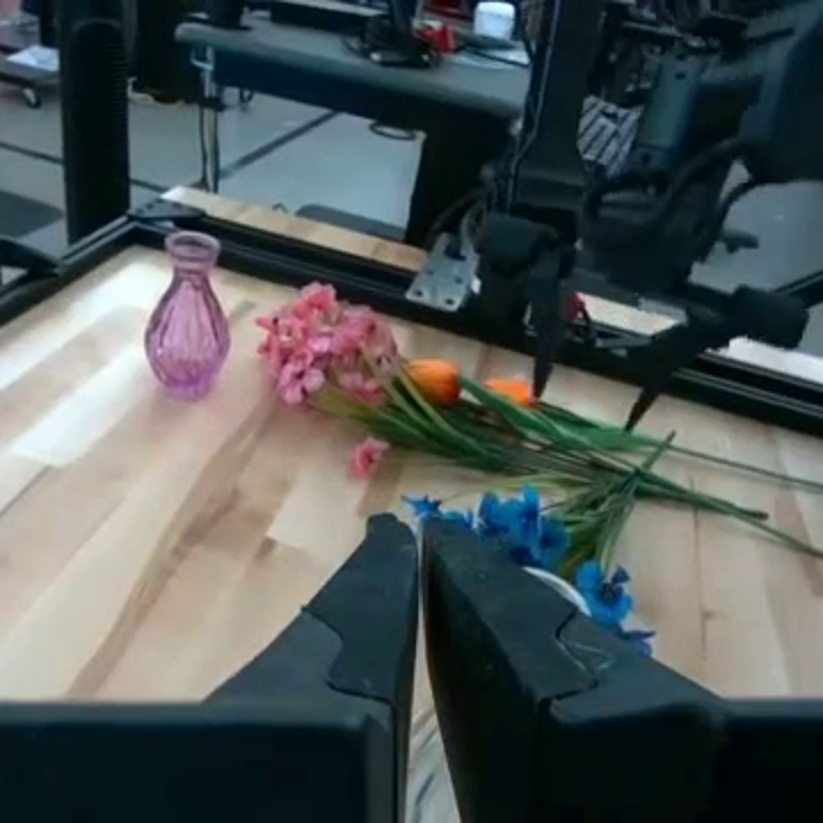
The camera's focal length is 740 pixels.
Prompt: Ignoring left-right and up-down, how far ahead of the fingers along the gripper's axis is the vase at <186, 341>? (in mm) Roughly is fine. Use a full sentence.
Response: The gripper's remaining advance to be level with the vase at <186, 341> is 414 mm.

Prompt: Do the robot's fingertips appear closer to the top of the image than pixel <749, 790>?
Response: Yes.

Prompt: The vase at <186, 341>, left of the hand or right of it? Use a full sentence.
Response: With the gripper as reference, the vase at <186, 341> sits to the left.

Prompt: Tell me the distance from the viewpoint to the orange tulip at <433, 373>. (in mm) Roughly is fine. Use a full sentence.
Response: As far as I can tell, the orange tulip at <433, 373> is 548 mm from the camera.

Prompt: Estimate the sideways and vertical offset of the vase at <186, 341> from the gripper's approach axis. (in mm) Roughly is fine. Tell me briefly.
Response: You'd move 129 mm left and 72 mm down.

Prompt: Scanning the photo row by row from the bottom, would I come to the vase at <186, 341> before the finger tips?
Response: No.

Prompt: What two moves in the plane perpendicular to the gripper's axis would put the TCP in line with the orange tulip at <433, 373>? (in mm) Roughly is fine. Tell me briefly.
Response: Go 48 mm right and 100 mm down.

